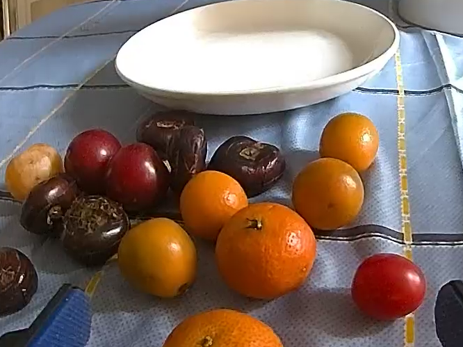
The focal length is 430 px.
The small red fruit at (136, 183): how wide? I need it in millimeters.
38

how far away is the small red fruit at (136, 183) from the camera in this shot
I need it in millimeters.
235

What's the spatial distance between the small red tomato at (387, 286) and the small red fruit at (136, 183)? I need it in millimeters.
146

